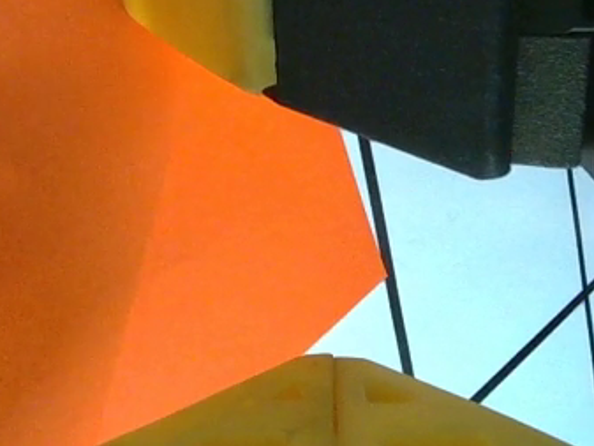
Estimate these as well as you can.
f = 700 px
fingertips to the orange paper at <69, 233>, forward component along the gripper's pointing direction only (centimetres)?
2.6
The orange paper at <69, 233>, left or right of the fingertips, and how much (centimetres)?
left: 4.2
